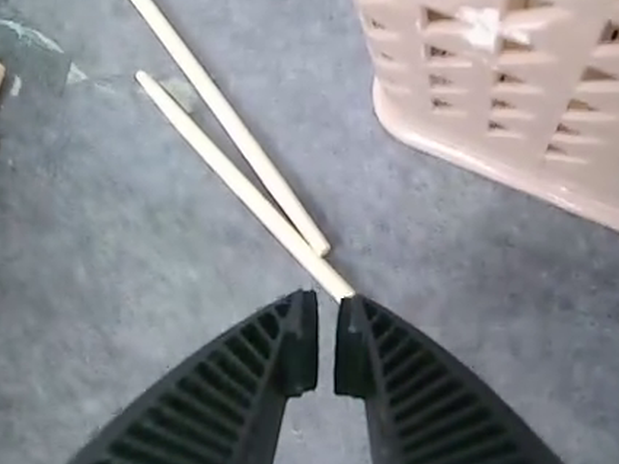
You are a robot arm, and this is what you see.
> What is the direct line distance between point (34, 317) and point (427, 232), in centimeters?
About 12.7 cm.
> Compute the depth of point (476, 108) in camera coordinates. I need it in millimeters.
Depth: 156 mm.
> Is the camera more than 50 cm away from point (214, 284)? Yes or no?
no
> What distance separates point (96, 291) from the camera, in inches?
It's about 8.5 in away.
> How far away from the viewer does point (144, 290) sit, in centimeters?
Close to 21.2 cm.
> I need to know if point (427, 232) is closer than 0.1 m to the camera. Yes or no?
no
